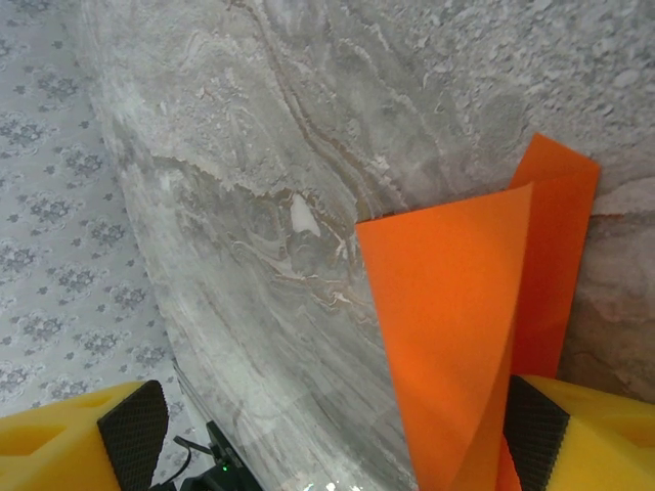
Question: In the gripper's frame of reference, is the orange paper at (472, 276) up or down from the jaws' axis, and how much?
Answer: up by 2.6 cm

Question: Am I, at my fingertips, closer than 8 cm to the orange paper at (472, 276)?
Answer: yes

